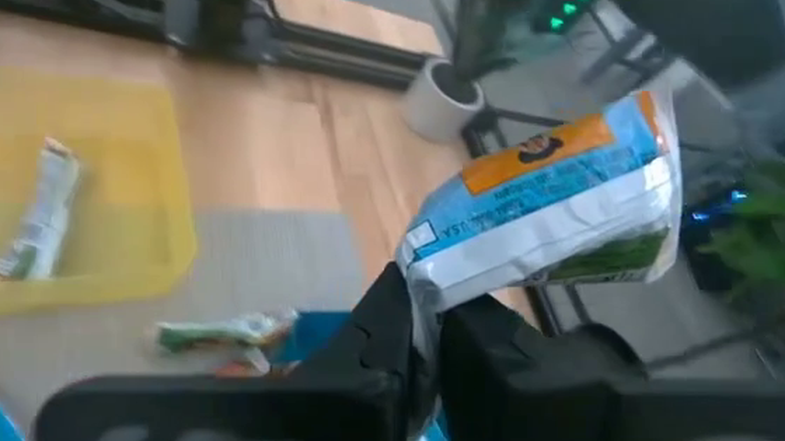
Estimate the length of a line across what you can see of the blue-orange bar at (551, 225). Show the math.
Actual span: about 5.6 cm
Edges: (408, 286), (680, 171)
Apparent span = sqrt((680 - 408)^2 + (286 - 171)^2) = 295 px
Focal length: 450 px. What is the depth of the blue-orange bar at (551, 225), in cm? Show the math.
Depth = focal length * actual span / apparent span = 450 * 5.6 / 295 = 8.5 cm
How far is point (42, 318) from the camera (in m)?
0.337
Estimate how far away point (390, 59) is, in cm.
69.7
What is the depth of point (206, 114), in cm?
50.6
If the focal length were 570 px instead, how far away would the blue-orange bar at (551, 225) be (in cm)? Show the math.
Depth = focal length * actual span / apparent span = 570 * 5.6 / 295 = 10.8 cm
